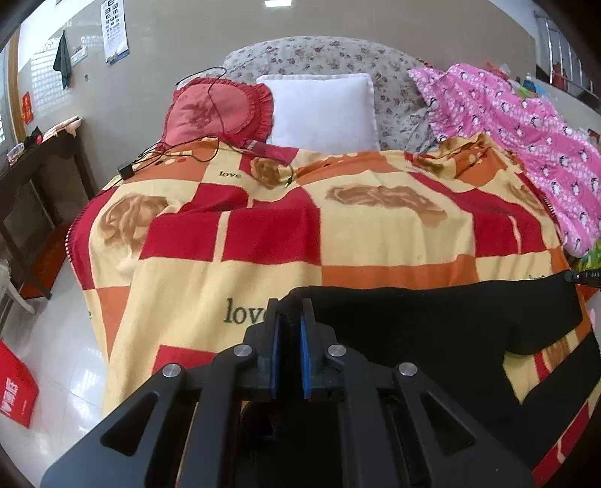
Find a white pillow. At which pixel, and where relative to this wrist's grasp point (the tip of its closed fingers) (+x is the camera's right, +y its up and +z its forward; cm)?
(323, 113), offset (11.0, 44.5, 49.6)

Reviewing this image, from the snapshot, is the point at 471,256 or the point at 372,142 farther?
the point at 372,142

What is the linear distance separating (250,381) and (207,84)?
0.862m

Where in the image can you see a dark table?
[43,155]

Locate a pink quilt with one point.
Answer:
(526,143)

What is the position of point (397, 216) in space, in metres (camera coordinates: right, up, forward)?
(0.136, 0.036, 0.264)

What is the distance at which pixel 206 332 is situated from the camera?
206mm

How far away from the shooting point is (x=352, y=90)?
61.7 centimetres

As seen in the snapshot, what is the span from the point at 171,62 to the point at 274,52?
0.603 m

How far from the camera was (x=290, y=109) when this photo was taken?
2.071ft

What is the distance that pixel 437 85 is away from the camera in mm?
608

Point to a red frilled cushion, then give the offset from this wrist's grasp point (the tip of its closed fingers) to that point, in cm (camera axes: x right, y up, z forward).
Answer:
(218, 113), offset (-22.6, 46.4, 50.7)

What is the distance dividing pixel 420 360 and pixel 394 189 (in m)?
0.316

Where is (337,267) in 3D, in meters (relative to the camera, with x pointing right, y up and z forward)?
(0.053, -0.023, 0.242)

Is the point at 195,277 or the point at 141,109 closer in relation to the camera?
the point at 195,277

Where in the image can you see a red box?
(15, 387)

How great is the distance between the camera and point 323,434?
9.6cm

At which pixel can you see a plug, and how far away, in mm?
[126, 171], 514 mm

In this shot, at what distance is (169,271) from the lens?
0.793ft

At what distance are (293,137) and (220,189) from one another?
1.009ft

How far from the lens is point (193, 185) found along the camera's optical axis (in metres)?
0.485

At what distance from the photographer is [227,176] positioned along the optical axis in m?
0.528

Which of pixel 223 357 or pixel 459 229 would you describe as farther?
pixel 459 229
